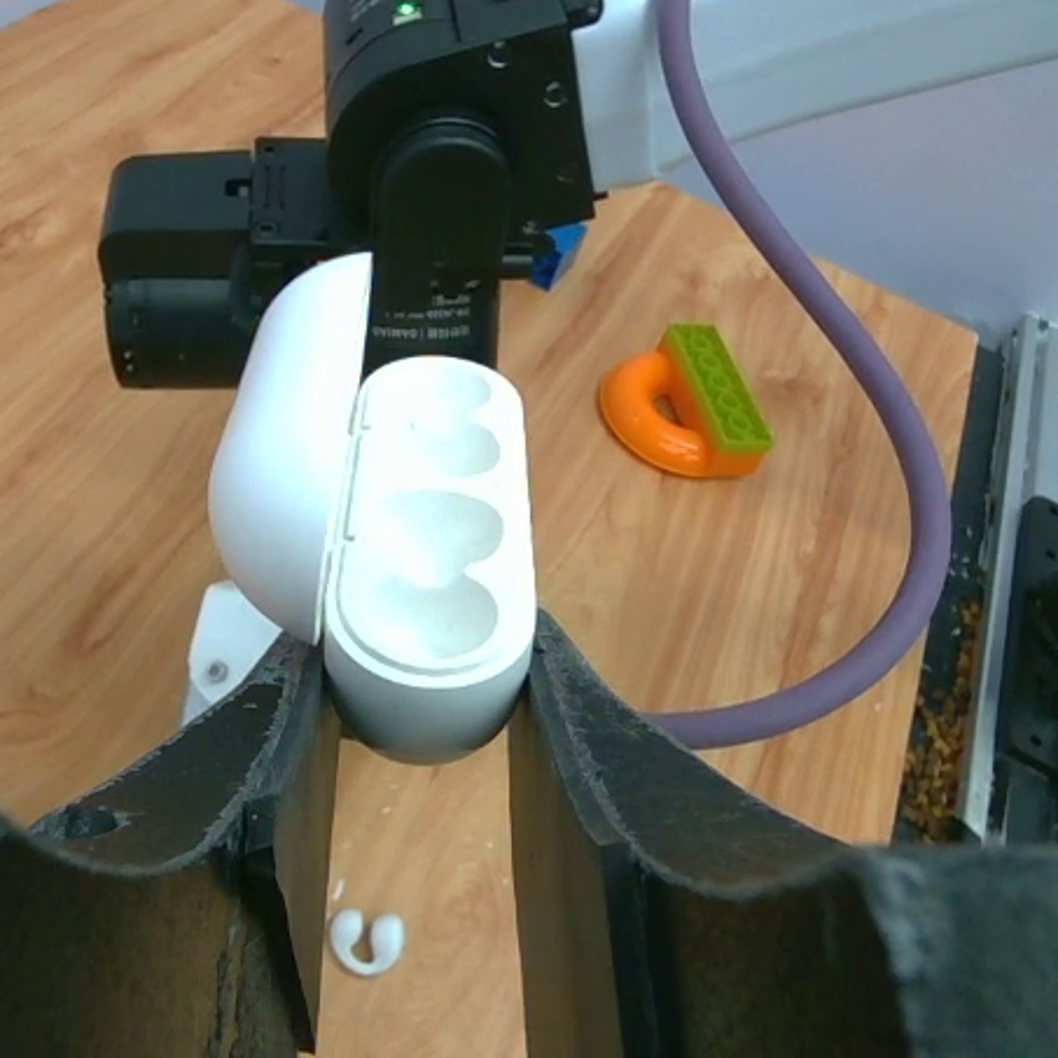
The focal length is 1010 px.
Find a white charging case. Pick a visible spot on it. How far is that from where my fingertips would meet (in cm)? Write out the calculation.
Where the fingertips would meet: at (428, 625), depth ≈ 14.9 cm
White charging case: at (328, 538), depth ≈ 10.4 cm
Ahead = object depth - fingertip depth = 10.4 - 14.9 = -4.5 cm
Right of the fingertips ≈ -1.0 cm
Down from the fingertips ≈ -1.4 cm
Straight-line distance = √(ahead² + right² + down²) = √((-4.5)² + (-1.0)² + (-1.4)²) = 4.8 cm
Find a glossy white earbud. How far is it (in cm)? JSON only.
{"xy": [349, 923], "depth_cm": 38.3}
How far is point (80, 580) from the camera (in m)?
0.453
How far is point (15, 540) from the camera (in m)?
0.458
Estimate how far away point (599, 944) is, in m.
0.074
